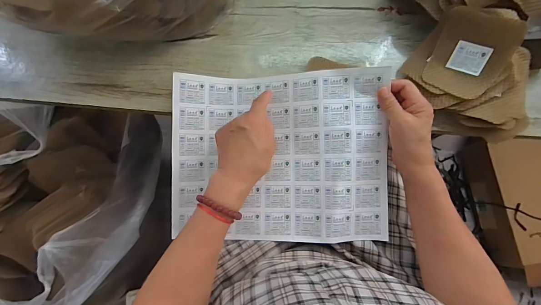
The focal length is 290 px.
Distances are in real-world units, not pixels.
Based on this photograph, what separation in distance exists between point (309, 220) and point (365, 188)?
3.71 inches

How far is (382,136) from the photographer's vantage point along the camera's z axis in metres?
0.415

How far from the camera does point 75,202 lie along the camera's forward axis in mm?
582

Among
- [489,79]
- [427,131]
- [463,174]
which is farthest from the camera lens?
[463,174]

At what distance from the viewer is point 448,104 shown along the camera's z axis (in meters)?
0.417

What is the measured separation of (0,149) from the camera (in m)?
0.593

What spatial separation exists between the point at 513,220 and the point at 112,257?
1.047 metres

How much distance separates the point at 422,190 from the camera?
37.4 cm

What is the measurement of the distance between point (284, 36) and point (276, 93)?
0.122 m

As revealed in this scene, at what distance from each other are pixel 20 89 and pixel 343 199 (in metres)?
0.556

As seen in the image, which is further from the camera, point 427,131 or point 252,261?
point 252,261

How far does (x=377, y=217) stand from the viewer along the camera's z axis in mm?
422

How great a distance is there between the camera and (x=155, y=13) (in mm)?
406

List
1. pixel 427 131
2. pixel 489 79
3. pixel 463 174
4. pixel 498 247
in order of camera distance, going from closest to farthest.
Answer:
pixel 427 131
pixel 489 79
pixel 498 247
pixel 463 174

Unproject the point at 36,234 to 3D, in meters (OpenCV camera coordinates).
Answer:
(-0.441, 0.154, 0.540)

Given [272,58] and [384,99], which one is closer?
[384,99]

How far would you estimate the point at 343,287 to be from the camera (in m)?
0.267

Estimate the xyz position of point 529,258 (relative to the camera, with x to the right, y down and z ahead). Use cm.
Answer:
(75.2, 30.6, 83.0)

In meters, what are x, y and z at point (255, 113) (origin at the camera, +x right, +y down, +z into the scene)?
(-0.020, -0.051, 0.373)

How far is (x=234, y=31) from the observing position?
1.653 ft

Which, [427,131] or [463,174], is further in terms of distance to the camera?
[463,174]

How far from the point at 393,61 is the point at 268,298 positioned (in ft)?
1.330

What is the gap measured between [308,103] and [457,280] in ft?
0.963
